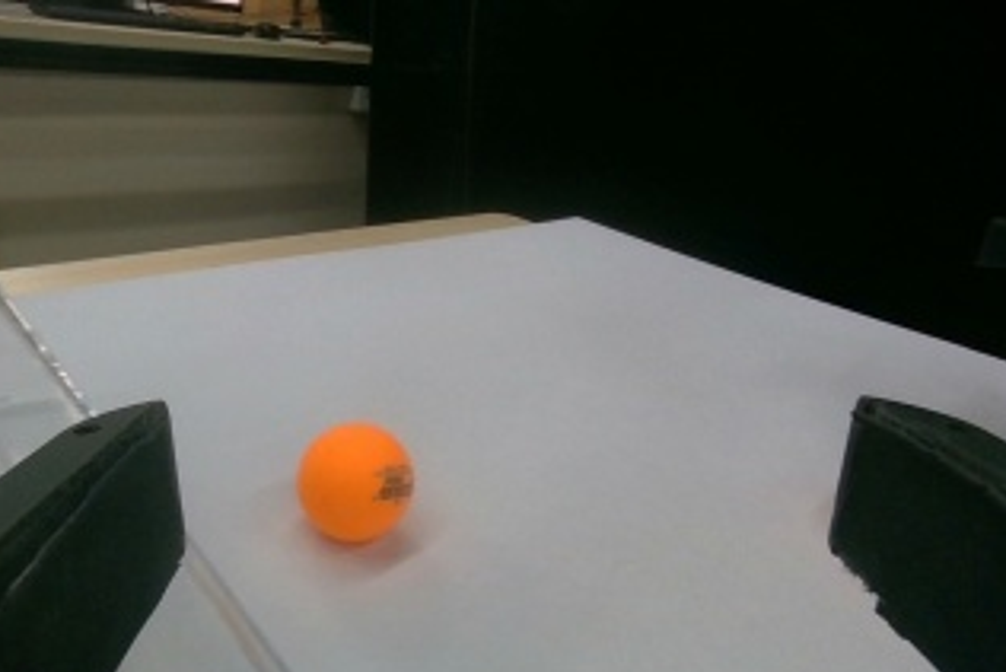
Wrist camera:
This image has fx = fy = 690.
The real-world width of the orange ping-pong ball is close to 4 centimetres.
